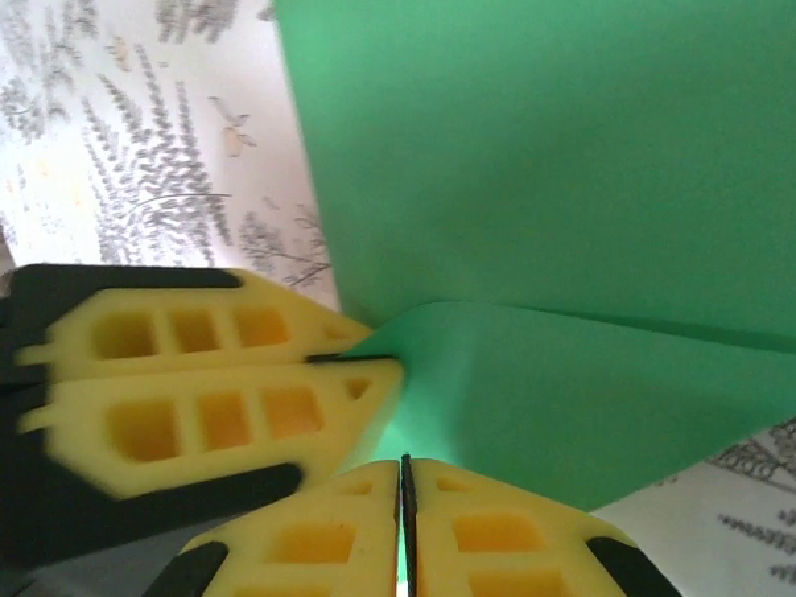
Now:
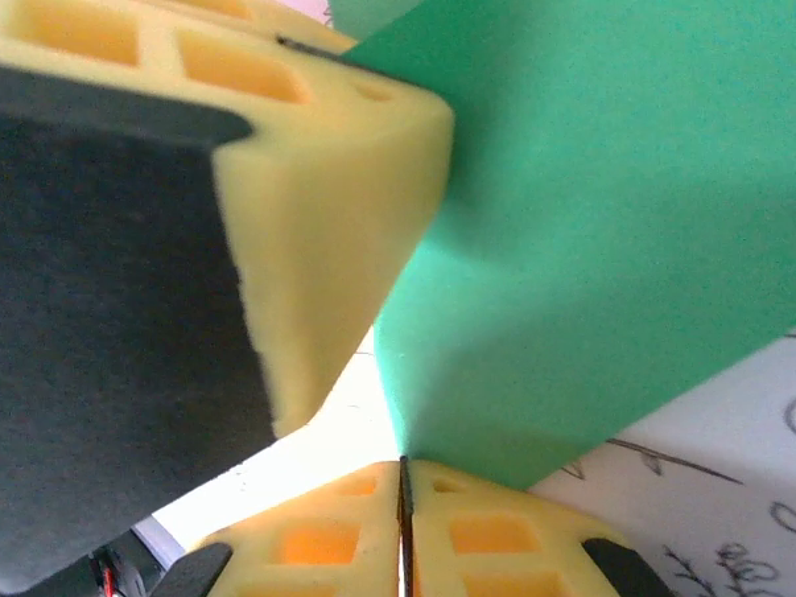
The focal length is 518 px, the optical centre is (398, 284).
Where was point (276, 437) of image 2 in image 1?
moved
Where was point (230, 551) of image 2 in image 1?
on the gripper
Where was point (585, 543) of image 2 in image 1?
on the gripper
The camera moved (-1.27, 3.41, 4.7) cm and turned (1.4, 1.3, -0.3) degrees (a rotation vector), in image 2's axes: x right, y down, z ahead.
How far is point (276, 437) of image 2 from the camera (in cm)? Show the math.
Match in image 1: it moved, so can't triangulate
Depth by eye ≈ 5.3 cm
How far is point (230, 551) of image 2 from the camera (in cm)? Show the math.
Match in image 1: it moves with the camera, so can't triangulate
Depth by eye ≈ 6.1 cm
